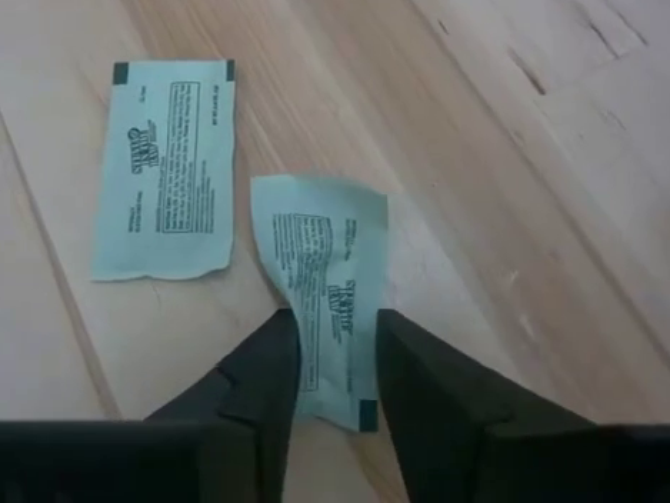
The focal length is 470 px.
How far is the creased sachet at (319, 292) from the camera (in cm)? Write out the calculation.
Physical span ≈ 6.1 cm
Edges: (319, 176), (319, 417)
Span in pixels = 417 − 176 = 241 px
Depth = focal length × physical span ÷ span in pixels = 470 × 6.1 ÷ 241 = 11.9 cm
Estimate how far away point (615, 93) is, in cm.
13.1
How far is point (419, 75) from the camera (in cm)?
13.1
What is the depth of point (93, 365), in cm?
11.2
